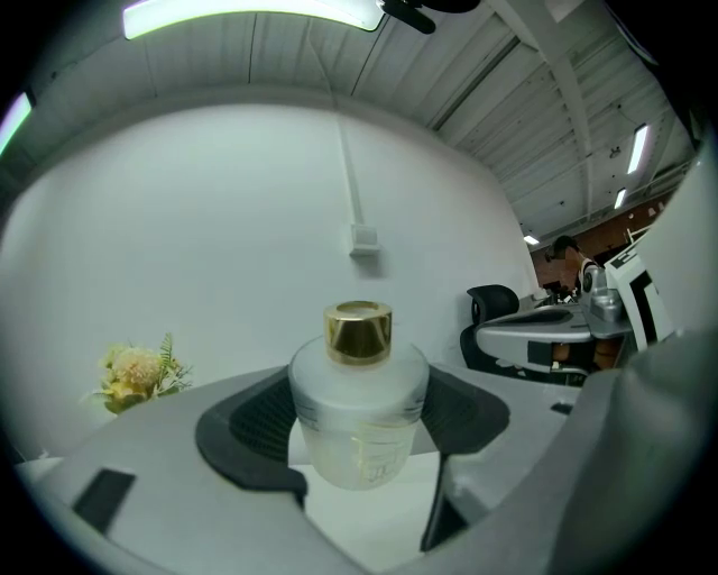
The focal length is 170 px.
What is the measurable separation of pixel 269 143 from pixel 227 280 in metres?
0.653

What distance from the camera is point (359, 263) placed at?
52.7 centimetres

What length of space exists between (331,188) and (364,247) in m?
0.301

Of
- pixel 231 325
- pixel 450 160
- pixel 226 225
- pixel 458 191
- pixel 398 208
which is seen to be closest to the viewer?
pixel 231 325

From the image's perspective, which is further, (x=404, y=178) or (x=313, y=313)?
(x=404, y=178)

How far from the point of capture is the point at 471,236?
0.876 metres

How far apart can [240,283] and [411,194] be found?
826 millimetres

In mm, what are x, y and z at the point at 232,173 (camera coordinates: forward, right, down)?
(464, -458, -406)

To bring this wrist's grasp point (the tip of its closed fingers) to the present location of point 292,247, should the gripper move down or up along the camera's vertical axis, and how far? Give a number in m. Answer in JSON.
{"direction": "up", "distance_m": 0.162}

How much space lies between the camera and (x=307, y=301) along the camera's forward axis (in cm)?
43.5

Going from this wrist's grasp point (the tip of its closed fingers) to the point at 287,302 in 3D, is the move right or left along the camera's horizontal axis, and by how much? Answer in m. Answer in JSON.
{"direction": "left", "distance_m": 0.191}

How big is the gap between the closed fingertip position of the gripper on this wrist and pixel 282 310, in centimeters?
35.7

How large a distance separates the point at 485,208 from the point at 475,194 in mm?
140

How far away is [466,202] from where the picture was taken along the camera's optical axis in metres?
1.012

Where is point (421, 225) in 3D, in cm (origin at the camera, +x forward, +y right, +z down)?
(71.6, 28.3, -27.1)

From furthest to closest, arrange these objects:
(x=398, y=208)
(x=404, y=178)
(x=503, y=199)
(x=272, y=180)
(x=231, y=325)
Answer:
1. (x=503, y=199)
2. (x=404, y=178)
3. (x=398, y=208)
4. (x=272, y=180)
5. (x=231, y=325)

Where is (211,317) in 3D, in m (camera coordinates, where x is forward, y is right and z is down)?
(0.333, -0.360, 0.079)

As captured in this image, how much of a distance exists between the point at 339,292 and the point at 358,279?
7.6cm

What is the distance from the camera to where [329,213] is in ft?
1.807

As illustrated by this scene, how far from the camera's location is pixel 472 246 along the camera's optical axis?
84.2 centimetres

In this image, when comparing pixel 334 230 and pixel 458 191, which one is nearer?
pixel 334 230

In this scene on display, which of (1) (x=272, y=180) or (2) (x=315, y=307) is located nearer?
(2) (x=315, y=307)

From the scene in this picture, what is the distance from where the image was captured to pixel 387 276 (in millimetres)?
553

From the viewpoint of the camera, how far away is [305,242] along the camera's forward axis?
48.7 cm

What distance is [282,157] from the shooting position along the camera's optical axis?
564 mm

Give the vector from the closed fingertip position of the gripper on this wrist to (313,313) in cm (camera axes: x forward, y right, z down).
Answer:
(32.0, -12.6, 2.3)

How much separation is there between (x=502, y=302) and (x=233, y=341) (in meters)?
0.902
